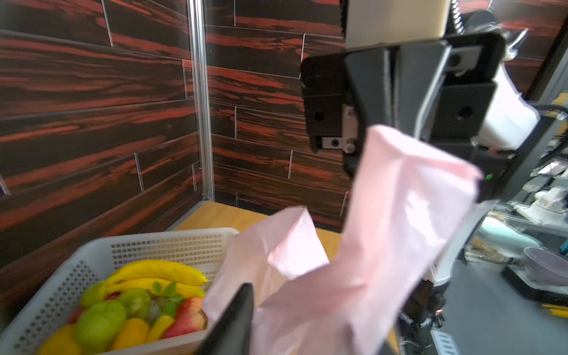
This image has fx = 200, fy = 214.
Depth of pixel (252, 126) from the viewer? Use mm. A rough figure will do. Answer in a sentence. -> The distance between the camera and pixel (252, 126) comes out to 730 millimetres.
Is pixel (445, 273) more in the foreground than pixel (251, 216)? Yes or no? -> Yes.
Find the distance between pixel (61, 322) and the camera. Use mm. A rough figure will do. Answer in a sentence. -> Pixel (61, 322) lies at roughly 355 millimetres from the camera.
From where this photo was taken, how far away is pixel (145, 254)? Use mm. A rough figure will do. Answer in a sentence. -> From where the picture was taken, pixel (145, 254) is about 501 millimetres away.
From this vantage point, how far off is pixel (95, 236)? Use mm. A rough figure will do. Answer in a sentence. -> The camera sees pixel (95, 236) at a depth of 468 millimetres.
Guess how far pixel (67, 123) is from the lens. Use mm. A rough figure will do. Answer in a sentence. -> As far as I can tell, pixel (67, 123) is 379 millimetres from the camera.
